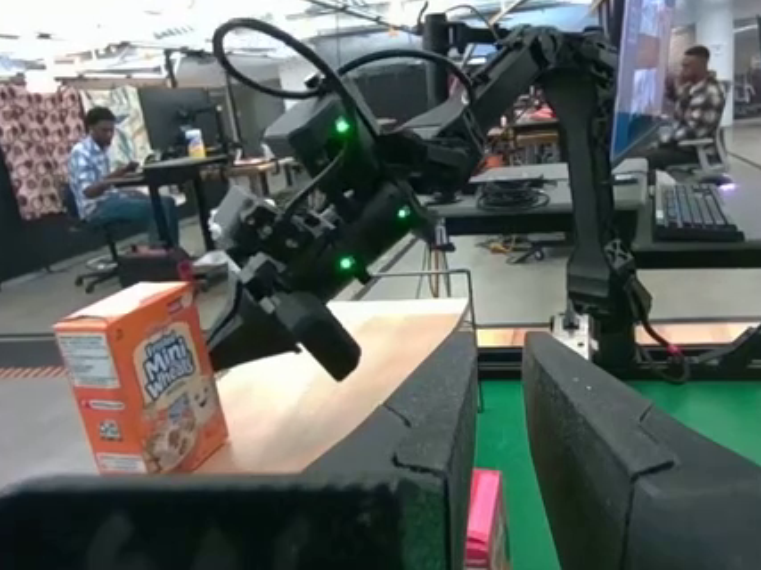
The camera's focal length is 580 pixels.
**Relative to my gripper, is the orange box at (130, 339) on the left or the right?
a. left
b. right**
a

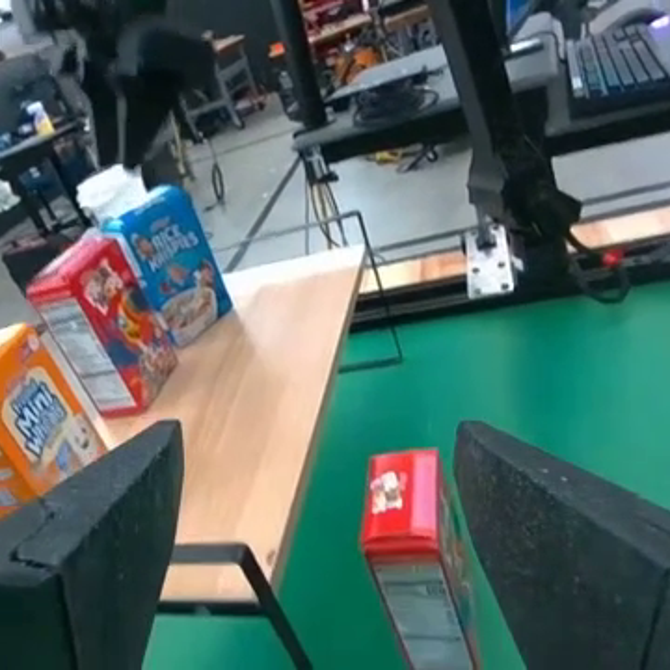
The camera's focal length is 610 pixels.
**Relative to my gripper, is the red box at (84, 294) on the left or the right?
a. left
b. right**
a

